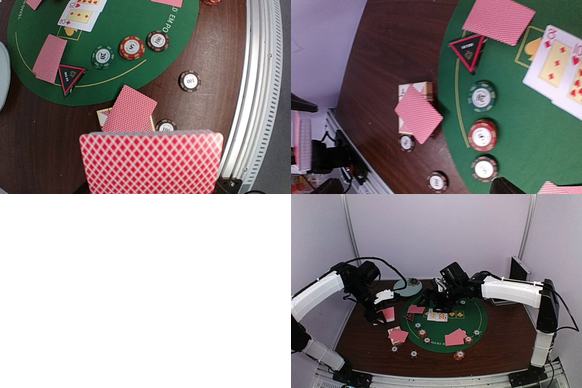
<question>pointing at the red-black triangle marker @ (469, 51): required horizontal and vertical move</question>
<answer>right by 7.9 centimetres and up by 4.4 centimetres</answer>
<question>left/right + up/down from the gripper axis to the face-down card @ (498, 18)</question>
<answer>right by 12.0 centimetres and up by 9.9 centimetres</answer>
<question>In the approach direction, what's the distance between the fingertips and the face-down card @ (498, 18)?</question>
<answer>19.0 centimetres</answer>
